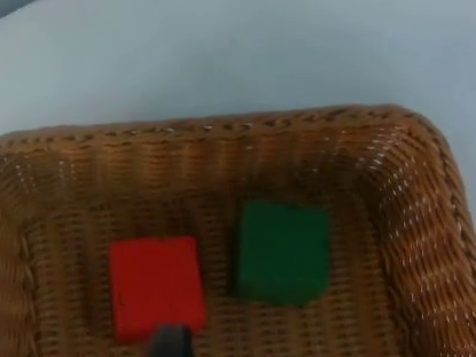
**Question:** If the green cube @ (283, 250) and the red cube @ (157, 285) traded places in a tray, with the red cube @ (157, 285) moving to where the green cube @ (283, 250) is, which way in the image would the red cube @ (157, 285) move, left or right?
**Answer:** right

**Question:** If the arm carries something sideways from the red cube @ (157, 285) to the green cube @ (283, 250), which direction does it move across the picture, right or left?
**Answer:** right

